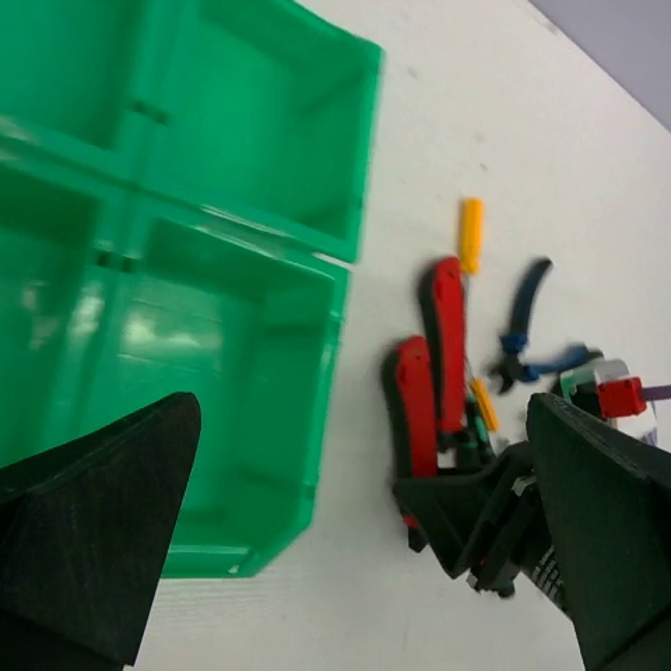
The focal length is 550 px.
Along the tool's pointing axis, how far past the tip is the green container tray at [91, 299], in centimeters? 7 cm
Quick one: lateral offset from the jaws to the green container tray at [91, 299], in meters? 0.11 m to the left
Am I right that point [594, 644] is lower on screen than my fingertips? yes
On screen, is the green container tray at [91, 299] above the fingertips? yes
